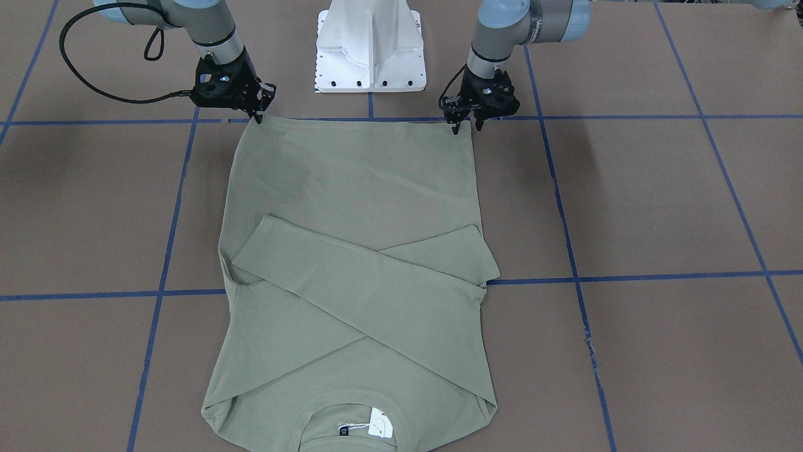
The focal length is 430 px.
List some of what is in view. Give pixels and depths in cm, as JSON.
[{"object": "olive green long-sleeve shirt", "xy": [357, 273], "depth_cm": 84.0}, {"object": "white paper hang tag", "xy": [380, 425], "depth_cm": 72.8}]
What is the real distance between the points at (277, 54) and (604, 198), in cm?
84.2
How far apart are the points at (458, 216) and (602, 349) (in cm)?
37.1
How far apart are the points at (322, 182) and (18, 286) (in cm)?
59.6
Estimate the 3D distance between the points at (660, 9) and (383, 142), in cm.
89.6
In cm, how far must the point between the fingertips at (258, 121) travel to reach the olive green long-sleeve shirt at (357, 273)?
39.0
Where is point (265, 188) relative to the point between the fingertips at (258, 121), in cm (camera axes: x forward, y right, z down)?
-0.3, 1.7, 14.1
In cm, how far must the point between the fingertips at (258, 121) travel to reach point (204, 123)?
14.8
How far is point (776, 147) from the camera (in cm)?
102.1
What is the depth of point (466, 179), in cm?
94.2
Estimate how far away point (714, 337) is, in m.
0.83
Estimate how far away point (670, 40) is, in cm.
115.8
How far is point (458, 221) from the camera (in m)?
0.90
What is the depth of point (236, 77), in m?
0.74
